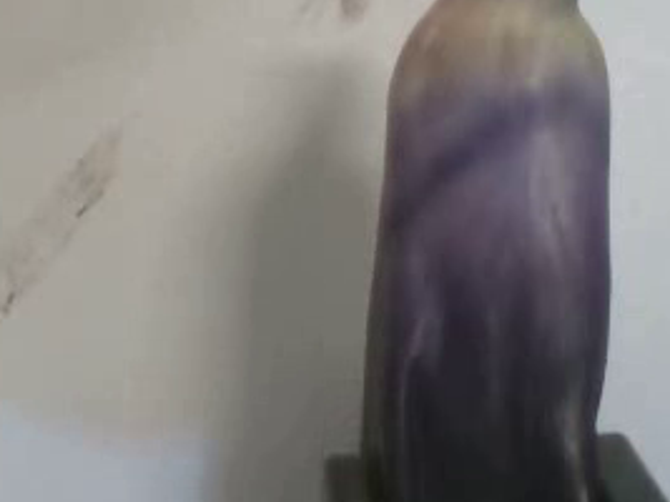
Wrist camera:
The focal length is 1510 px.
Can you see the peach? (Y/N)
N
Where in the image do you see an eggplant, and how far from the camera (in centimetres)? Answer missing if you can't see it.
493,307, 16.3 centimeters
The spot at pixel 395,282 is how far from the camera? [centimetres] Digits only.
16.8
Can you tell me whether the spot at pixel 41,407 or the spot at pixel 515,262 is closer to the camera?
spot at pixel 515,262
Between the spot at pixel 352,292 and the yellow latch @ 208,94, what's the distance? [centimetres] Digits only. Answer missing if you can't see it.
missing
